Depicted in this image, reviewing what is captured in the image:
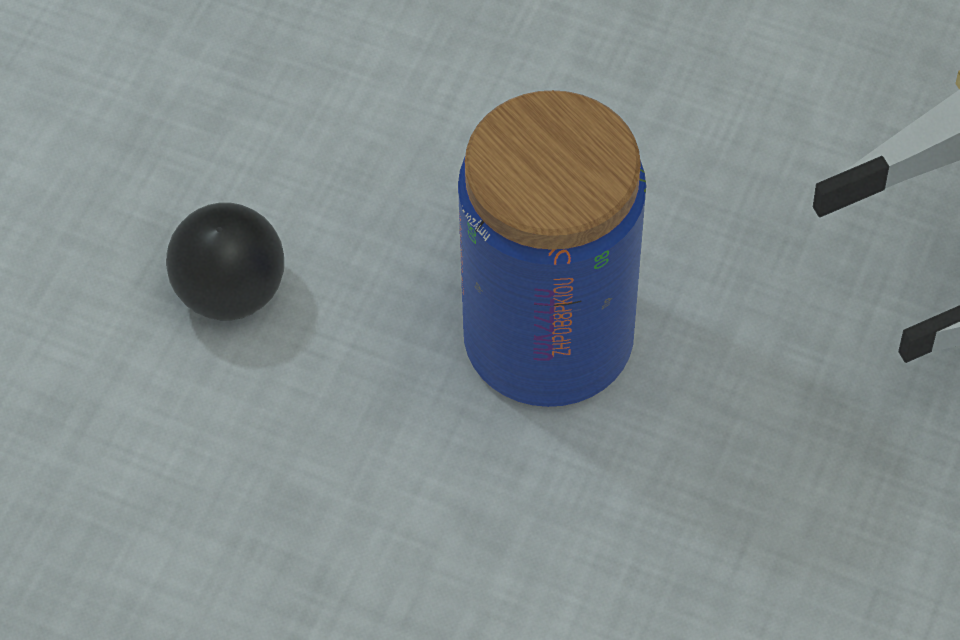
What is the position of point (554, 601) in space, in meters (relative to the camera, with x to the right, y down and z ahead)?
(0.034, 0.128, 1.113)

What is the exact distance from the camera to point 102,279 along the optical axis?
1204 mm

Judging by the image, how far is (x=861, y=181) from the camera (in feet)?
3.331

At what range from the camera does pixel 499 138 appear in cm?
105.8

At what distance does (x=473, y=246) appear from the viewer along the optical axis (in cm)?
107.1

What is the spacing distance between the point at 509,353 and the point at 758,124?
0.212 m

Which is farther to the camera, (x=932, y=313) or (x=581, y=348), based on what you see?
(x=932, y=313)

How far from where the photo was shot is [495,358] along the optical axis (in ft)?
3.727

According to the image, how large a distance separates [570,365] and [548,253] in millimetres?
94

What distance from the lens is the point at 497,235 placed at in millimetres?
1052

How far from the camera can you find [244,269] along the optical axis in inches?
45.25

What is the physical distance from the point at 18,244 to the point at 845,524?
0.429 metres

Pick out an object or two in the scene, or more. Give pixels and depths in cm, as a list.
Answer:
- jar (550, 246): 104.2 cm

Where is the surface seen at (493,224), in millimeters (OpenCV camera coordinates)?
(6, -41, 1045)

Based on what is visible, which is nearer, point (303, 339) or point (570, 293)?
point (570, 293)

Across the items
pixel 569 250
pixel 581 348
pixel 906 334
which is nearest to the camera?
pixel 906 334

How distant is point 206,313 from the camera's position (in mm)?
1164

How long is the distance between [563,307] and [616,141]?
0.258 feet
